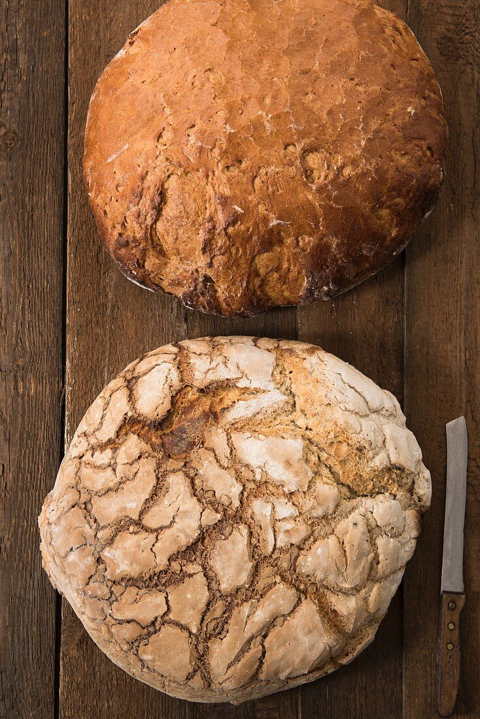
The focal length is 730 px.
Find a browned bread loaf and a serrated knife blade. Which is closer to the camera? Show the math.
Browned bread loaf: at (235, 516), depth ~ 46.4 cm
Serrated knife blade: at (456, 506), depth ~ 56.2 cm
Comparison: 46.4 < 56.2
Closer: browned bread loaf
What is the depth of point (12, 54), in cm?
57.9
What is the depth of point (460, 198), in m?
0.58
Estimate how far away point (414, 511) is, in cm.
50.3
